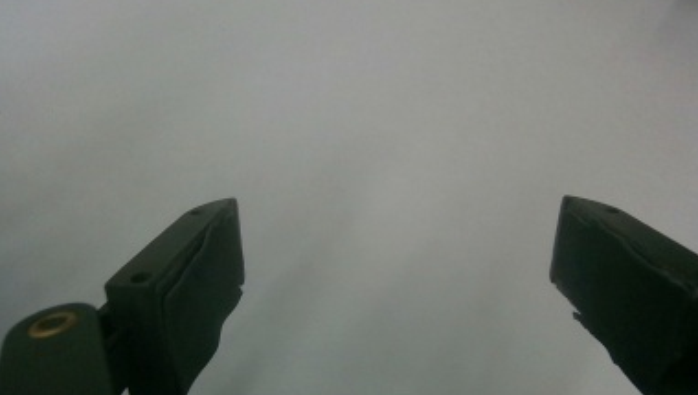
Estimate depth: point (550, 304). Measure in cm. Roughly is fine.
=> about 18 cm
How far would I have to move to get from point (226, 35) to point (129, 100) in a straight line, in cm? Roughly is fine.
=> about 5 cm
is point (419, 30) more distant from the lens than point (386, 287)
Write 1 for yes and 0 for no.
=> 1
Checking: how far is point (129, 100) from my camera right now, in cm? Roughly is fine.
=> about 18 cm
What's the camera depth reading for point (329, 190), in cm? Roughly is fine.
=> about 18 cm
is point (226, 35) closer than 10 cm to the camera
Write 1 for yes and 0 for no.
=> 0
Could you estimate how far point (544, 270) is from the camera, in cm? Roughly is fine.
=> about 19 cm
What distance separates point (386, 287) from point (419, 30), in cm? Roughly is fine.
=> about 14 cm
